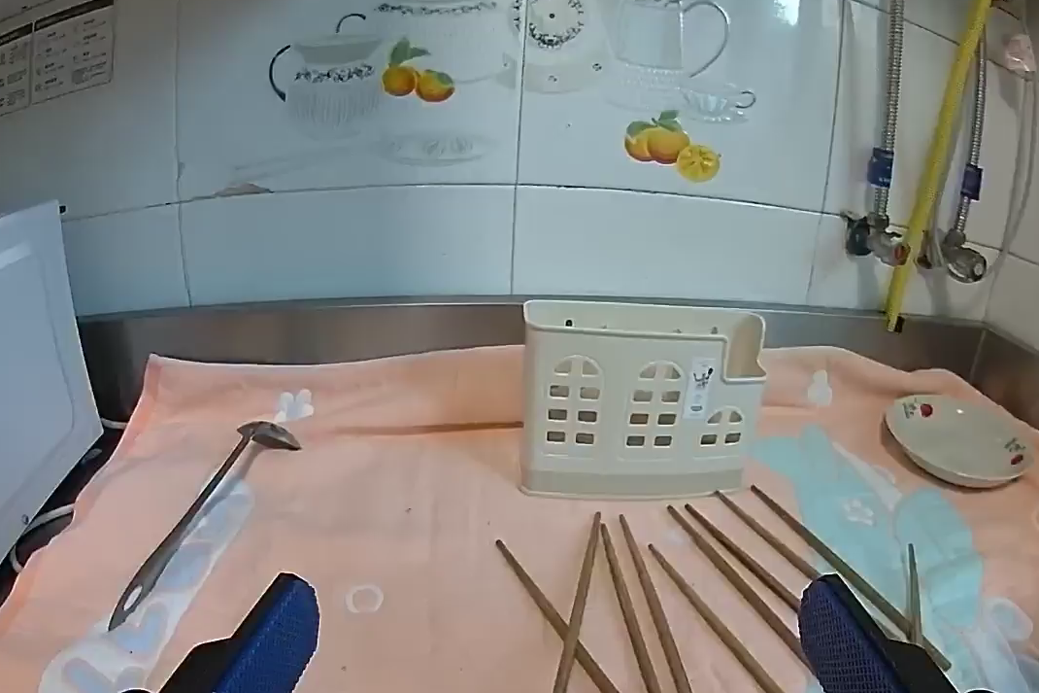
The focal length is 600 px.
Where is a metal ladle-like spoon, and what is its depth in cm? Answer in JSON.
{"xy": [173, 538], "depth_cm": 36.0}
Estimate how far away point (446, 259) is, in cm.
54.5
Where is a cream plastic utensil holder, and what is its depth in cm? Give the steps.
Pixel: (635, 405)
Endpoints: (523, 398), (760, 401)
Size in pixels = √((760 - 523)² + (401 - 398)²) = 237 px
Real size ≈ 18.8 cm
Depth = focal length × real size / size in pixels = 600 × 18.8 / 237 = 47.6 cm
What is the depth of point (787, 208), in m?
0.575
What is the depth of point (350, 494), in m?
0.451
